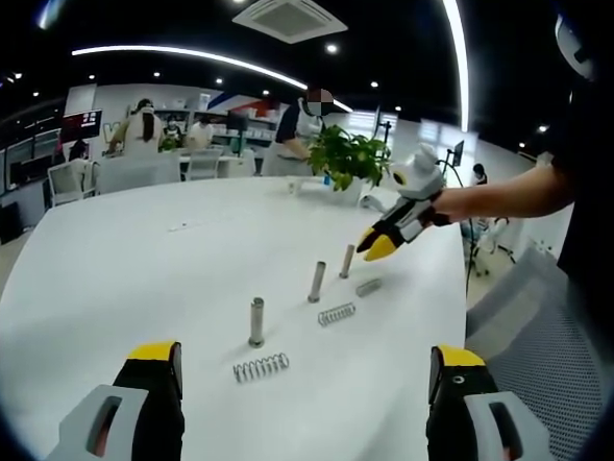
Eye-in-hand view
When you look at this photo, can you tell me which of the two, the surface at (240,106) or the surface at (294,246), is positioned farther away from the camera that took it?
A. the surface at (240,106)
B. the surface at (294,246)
A.
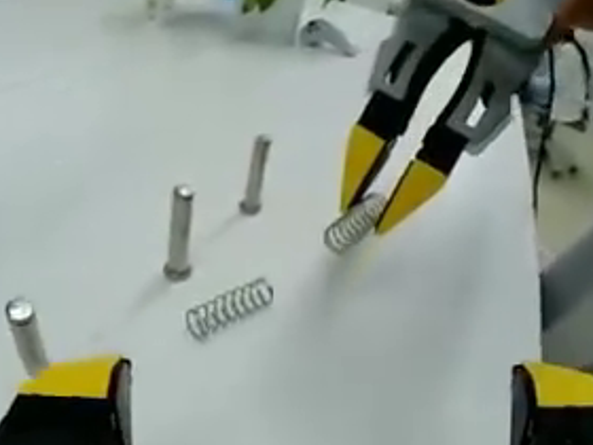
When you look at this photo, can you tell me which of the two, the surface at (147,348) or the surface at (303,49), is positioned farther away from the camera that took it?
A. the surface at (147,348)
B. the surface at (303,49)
B.
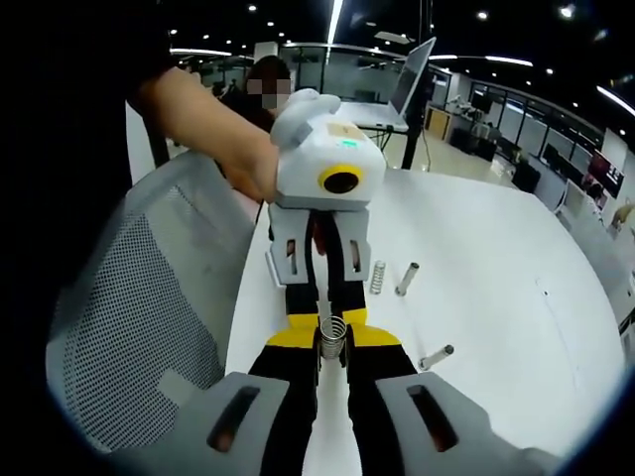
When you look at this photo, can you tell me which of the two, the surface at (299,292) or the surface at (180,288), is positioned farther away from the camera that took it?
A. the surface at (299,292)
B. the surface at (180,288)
B.
